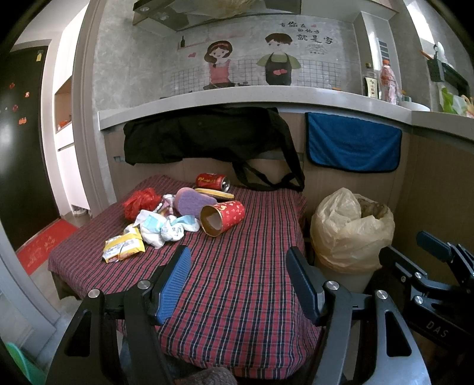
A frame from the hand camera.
Which is closer to where the photo was taken from, the yellow packet located at (123,247) or the blue towel located at (352,142)? the yellow packet
Find the depth of the red plaid table located at (237,281). about 26.9 cm
Looking at this photo, what's the depth of the red paper cup located at (223,218)? about 35.1 cm
I'd like to know which is nearer the camera: the purple sponge located at (193,203) or the black bag located at (207,136). the purple sponge
hey which is further back, the red can located at (212,181) or the red crumpled bag located at (139,201) the red can
Could you estimate how far the yellowish bag located at (351,234) is from the camera? about 34.1 cm
